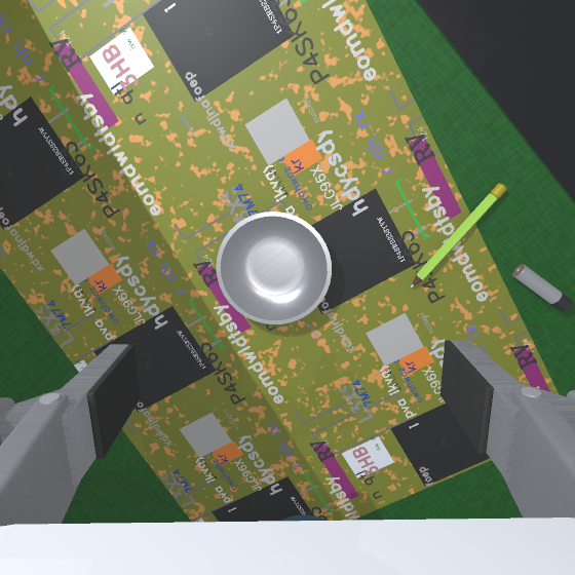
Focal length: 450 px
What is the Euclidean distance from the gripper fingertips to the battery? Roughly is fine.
23 centimetres
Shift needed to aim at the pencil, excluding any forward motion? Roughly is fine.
Right by 12 centimetres, up by 2 centimetres
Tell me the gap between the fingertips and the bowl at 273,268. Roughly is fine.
17 centimetres
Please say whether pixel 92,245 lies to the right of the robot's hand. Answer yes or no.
No
